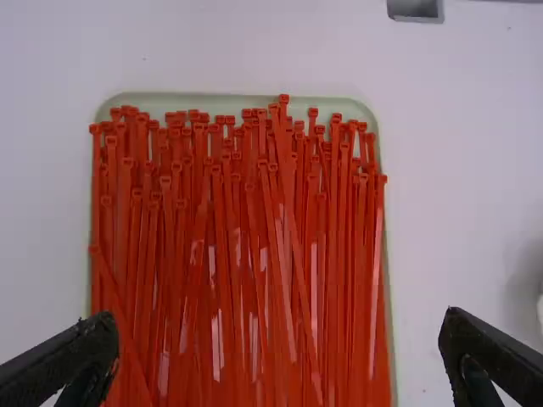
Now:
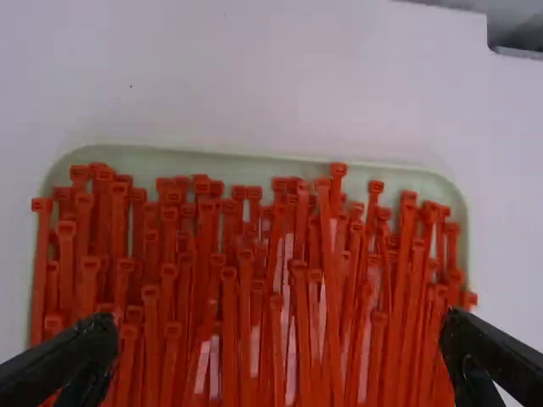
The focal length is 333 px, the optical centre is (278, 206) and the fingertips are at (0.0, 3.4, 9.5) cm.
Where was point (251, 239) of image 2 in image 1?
[229, 148]
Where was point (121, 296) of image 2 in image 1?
[147, 183]
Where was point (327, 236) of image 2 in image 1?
[280, 143]
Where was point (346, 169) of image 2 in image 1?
[289, 98]
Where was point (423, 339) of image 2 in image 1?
[353, 211]
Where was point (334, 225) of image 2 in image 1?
[284, 135]
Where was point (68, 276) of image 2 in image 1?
[113, 173]
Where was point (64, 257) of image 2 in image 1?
[111, 160]
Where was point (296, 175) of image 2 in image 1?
[257, 107]
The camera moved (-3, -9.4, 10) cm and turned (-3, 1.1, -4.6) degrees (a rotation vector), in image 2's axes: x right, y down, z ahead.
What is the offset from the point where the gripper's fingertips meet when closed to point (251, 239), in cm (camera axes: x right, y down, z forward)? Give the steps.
Same point in image 1: (229, 148)
Lens distortion: small
With the camera's turn undone = (229, 148) rotated by (3, -1.1, 4.6) degrees = (227, 126)
Disparity in y = 126 - 239 = -113 px
Pixels from centre = 126 - 206 = -80 px
Depth = (focal length × move down - pixels from centre × move ahead) / disparity = (333 × (-9.4) - (-80) × 10) / (-113) = (-3130.2 - (-800)) / (-113) = -2330.2 / (-113) = 20.6 cm
Right of the camera = (x - centre x) × depth / focal length = (251 - 278) × 20.6 / 333 = -1.7 cm
Down from the camera = (y - centre y) × depth / focal length = (239 - 206) × 20.6 / 333 = 2.0 cm
Offset = (right, down, depth) - fingertips = (-1.7, 2.0, 20.6) - (0.0, 3.4, 9.5) = (-1.7, -1.4, 11.1) cm
Between the fingers? no
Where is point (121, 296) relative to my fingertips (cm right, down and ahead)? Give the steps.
Same point in image 1: (147, 183)
Lens distortion: small
With the camera's turn undone = (147, 183) rotated by (3, -1.1, 4.6) degrees = (142, 154)
Disparity in y = 154 - 296 = -142 px
Pixels from centre = 154 - 206 = -52 px
Depth = (focal length × move down - pixels from centre × move ahead) / disparity = (333 × (-9.4) - (-52) × 10) / (-142) = (-3130.2 - (-520)) / (-142) = -2610.2 / (-142) = 18.4 cm
Right of the camera = (x - centre x) × depth / focal length = (121 - 278) × 18.4 / 333 = -8.7 cm
Down from the camera = (y - centre y) × depth / focal length = (296 - 206) × 18.4 / 333 = 5.0 cm
Offset = (right, down, depth) - fingertips = (-8.7, 5.0, 18.4) - (0.0, 3.4, 9.5) = (-8.7, 1.6, 8.9) cm
Between the fingers? no
